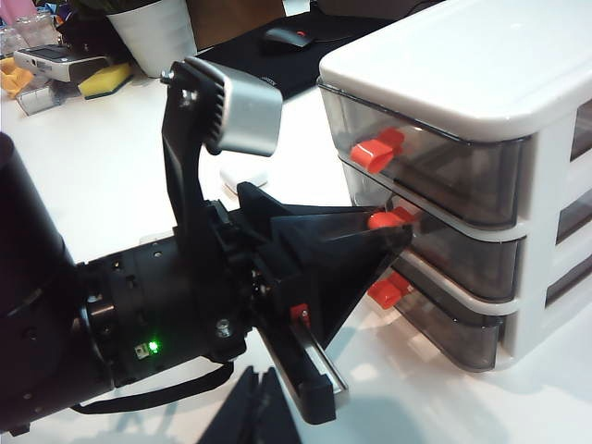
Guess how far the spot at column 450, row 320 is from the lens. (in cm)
About 22.3 centimetres
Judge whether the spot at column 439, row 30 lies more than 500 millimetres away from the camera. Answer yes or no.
No
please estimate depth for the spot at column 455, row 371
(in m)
About 0.244 metres
